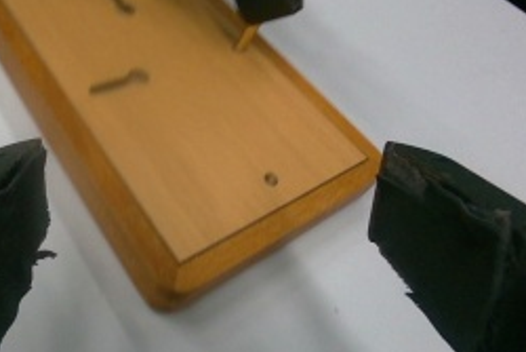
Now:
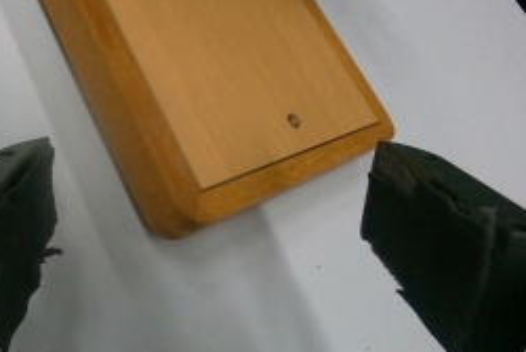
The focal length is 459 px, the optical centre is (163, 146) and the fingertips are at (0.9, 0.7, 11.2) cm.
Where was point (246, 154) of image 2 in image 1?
[223, 220]
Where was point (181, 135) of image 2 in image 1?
[157, 217]
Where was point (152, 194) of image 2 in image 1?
[140, 275]
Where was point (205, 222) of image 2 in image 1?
[188, 291]
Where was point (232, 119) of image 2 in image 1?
[206, 191]
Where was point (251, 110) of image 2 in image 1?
[225, 179]
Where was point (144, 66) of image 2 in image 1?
[118, 164]
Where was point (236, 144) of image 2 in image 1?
[212, 213]
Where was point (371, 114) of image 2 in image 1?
[357, 154]
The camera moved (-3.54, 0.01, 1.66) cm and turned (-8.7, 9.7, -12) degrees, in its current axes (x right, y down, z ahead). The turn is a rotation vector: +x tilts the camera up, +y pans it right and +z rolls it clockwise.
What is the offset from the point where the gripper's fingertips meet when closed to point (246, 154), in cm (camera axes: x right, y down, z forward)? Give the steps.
Match in image 1: (223, 220)
Lens distortion: small
Without the rotation = (223, 220) rotated by (8.7, -9.7, 12) degrees = (136, 152)
Shift in x = 136 - 246 = -110 px
Pixels from centre = 136 - 163 = -27 px
Depth = (focal length * move right - pixels from centre * move ahead) / shift = (459 * (-3.54) - (-27) * 1.66) / (-110) = (-1624.86 - (-44.82)) / (-110) = -1580.04 / (-110) = 14.4 cm
Right of the camera = (x - centre x) * depth / focal length = (246 - 163) * 14.4 / 459 = 2.6 cm
Down from the camera = (y - centre y) * depth / focal length = (154 - 146) * 14.4 / 459 = 0.3 cm
From the fingertips = (right, down, depth) - fingertips = (2.6, 0.3, 14.4) - (0.9, 0.7, 11.2) = (1.7, -0.4, 3.2) cm
If I closed now, would that point be between the fingertips? no
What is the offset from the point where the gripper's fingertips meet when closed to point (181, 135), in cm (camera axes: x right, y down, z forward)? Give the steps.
Match in image 1: (157, 217)
Lens distortion: small
Without the rotation = (157, 217) rotated by (8.7, -9.7, 12) degrees = (72, 137)
Shift in x = 72 - 181 = -109 px
Pixels from centre = 72 - 163 = -91 px
Depth = (focal length * move right - pixels from centre * move ahead) / shift = (459 * (-3.54) - (-91) * 1.66) / (-109) = (-1624.86 - (-151.06)) / (-109) = -1473.8 / (-109) = 13.5 cm
Right of the camera = (x - centre x) * depth / focal length = (181 - 163) * 13.5 / 459 = 0.5 cm
Down from the camera = (y - centre y) * depth / focal length = (135 - 146) * 13.5 / 459 = -0.3 cm
From the fingertips = (right, down, depth) - fingertips = (0.5, -0.3, 13.5) - (0.9, 0.7, 11.2) = (-0.4, -1.0, 2.3) cm
If I closed now, would that point be between the fingertips? no
